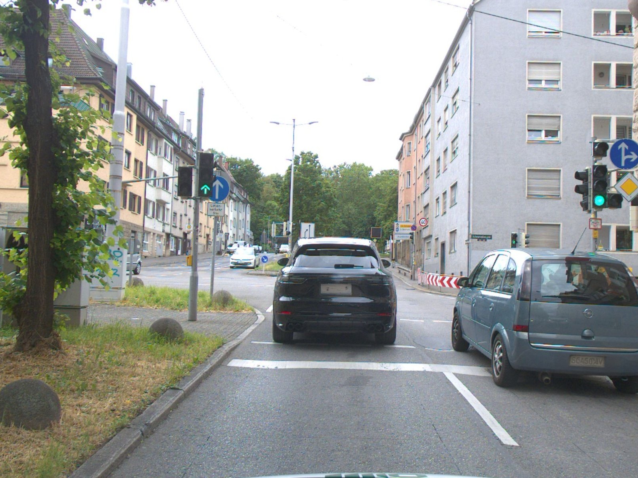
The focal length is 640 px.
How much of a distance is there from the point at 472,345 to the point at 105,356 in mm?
5350

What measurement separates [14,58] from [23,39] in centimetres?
50

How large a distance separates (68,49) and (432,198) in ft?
136

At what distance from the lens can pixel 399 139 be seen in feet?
210

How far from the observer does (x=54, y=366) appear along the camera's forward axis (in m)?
6.54

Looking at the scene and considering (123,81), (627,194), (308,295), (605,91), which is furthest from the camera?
(605,91)

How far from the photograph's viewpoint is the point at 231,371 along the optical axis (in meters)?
7.84

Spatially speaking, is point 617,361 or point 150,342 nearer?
point 617,361

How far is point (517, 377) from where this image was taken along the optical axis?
23.4ft

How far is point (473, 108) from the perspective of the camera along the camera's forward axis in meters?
33.6

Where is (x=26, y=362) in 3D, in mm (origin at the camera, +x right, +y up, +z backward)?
(-2928, -1183, -6578)

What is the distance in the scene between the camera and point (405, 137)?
2449 inches

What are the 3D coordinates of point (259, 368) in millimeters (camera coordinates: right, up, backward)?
(-739, -1549, -8103)

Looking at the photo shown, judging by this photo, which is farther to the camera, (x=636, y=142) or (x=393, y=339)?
(x=636, y=142)

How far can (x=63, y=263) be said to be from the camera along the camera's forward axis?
705cm

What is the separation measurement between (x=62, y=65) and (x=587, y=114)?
102ft

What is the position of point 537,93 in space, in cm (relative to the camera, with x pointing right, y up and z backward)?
(1141, 726, -3314)

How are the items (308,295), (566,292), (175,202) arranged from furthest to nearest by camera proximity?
(175,202)
(308,295)
(566,292)

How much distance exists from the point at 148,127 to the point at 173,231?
1437 centimetres

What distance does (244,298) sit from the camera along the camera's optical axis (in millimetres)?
17981

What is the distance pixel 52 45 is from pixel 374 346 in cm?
589

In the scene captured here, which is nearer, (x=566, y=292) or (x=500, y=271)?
(x=566, y=292)

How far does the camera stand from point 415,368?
26.7ft
